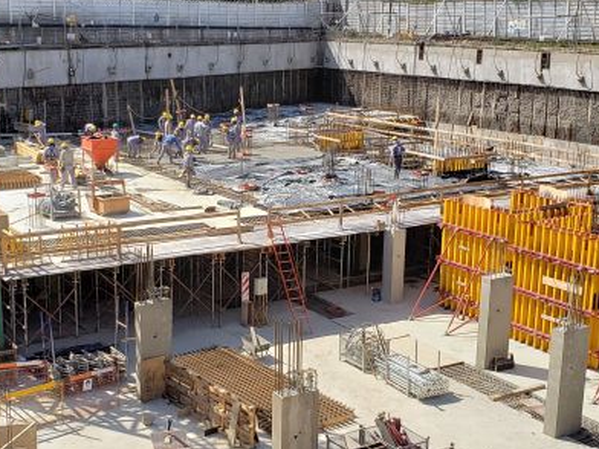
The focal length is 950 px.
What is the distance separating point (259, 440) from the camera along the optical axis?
15859mm

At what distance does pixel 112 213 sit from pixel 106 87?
57.5ft

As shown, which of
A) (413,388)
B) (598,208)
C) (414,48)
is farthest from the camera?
(414,48)

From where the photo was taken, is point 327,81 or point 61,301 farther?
point 327,81

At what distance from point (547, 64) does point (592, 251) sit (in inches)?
804

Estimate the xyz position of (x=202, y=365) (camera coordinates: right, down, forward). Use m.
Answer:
(-1.85, 2.69, 17.88)

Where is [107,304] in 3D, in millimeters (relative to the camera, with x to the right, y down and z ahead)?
(-4553, 1902, 22278)

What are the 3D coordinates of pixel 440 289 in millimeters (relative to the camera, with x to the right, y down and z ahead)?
(3370, 1564, 22894)

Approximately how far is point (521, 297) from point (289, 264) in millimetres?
5740

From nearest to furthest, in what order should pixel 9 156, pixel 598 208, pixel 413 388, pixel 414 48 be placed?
pixel 413 388 → pixel 598 208 → pixel 9 156 → pixel 414 48

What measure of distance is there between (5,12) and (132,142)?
12.1m

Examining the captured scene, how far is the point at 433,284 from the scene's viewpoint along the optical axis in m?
25.0

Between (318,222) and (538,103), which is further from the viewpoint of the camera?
(538,103)

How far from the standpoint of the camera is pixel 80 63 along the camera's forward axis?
135 ft

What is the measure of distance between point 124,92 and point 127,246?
2333 centimetres

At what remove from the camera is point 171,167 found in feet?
111

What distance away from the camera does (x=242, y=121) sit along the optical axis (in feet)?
128

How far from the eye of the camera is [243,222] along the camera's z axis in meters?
24.3

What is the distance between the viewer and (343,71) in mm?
49684

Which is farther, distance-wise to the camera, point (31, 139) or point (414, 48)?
point (414, 48)

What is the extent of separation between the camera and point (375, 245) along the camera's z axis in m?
26.0

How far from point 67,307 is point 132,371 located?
3.68 metres

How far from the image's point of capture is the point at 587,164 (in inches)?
1378
